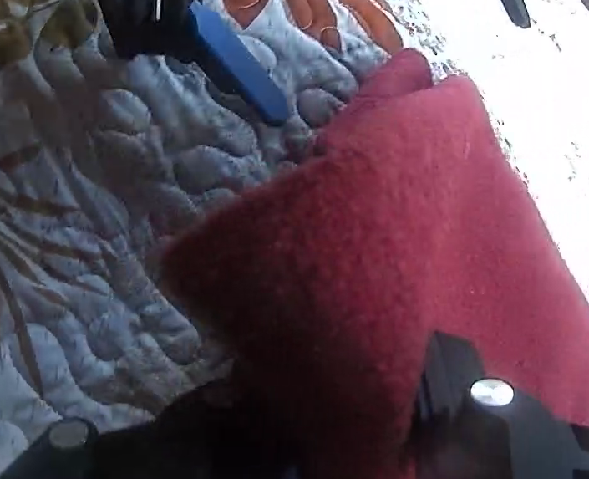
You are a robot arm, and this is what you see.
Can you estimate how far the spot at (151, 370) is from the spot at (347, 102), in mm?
153 mm
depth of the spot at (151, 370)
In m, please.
0.188 m
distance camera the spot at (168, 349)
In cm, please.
19.3 cm
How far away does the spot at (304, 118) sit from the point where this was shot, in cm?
23.8 cm
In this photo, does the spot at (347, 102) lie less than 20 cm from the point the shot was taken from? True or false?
false
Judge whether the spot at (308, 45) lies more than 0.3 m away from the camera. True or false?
false
